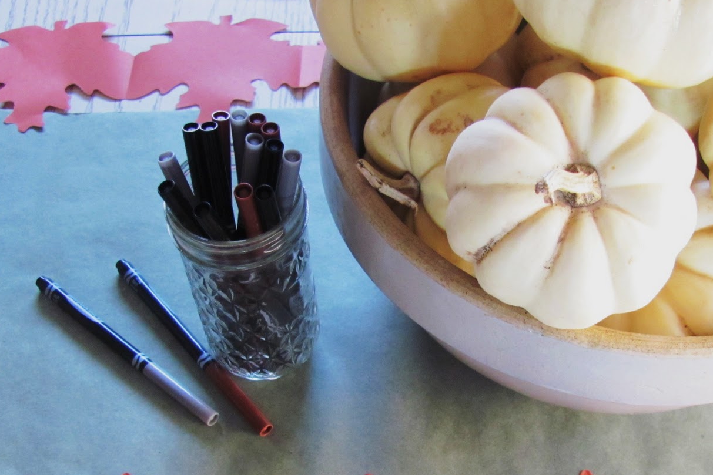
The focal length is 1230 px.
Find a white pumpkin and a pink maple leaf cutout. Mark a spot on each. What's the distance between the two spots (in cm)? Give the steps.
White pumpkin: pixel (572, 199), depth ≈ 47.6 cm
Pink maple leaf cutout: pixel (223, 63), depth ≈ 76.4 cm
Difference in the image plane ≈ 21.7 cm
Depth difference = 76.4 − 47.6 = 28.8 cm
Total distance = √(difference in the image plane² + depth difference²) = √(21.7² + 28.8²) = 36.1 cm
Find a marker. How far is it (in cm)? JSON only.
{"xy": [126, 351], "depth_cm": 62.8}
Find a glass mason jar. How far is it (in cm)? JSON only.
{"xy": [254, 295], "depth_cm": 59.3}
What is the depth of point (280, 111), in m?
0.73
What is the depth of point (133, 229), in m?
0.68
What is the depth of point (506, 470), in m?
0.61
